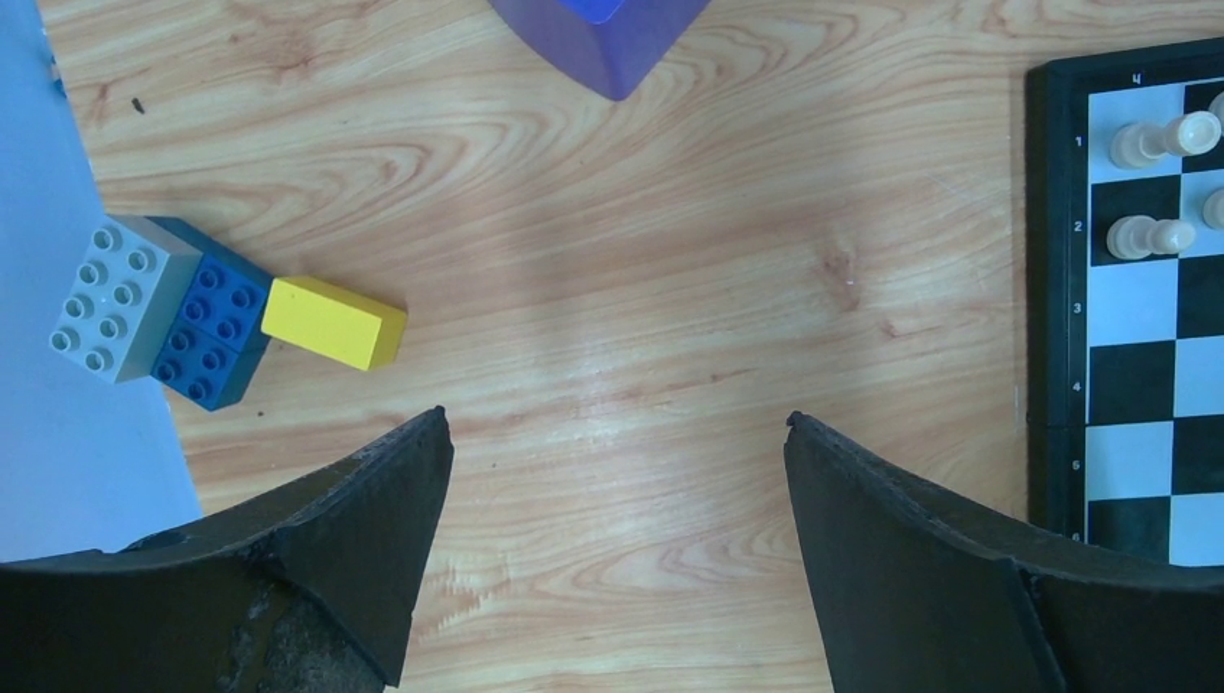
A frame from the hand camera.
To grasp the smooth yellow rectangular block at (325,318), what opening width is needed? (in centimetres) 2.9 centimetres.
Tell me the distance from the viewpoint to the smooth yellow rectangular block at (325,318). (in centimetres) 26.0 centimetres.
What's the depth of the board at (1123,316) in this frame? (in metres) 0.242 metres.
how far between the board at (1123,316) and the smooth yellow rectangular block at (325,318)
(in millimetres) 321 millimetres.
